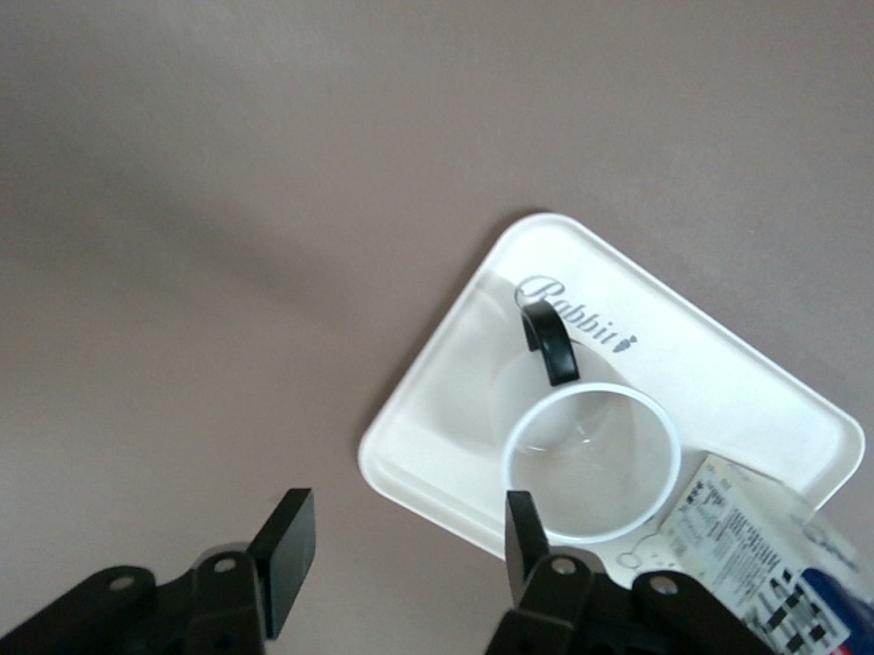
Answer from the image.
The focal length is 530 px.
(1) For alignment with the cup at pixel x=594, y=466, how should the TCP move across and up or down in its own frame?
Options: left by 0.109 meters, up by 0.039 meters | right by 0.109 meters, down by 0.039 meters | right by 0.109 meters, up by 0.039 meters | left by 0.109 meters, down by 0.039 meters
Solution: right by 0.109 meters, down by 0.039 meters
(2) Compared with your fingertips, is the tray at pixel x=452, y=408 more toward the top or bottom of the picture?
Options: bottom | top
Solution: top
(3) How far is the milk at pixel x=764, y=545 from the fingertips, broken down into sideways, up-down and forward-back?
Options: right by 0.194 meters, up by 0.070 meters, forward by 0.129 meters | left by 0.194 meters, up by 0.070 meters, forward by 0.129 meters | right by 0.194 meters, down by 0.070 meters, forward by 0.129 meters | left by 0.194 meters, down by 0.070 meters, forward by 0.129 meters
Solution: right by 0.194 meters, down by 0.070 meters, forward by 0.129 meters
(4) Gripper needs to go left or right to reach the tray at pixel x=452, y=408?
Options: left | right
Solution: right
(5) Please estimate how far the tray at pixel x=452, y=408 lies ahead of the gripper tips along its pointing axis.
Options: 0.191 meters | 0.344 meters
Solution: 0.191 meters
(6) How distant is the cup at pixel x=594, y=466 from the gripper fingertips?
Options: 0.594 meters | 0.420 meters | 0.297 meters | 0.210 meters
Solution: 0.210 meters
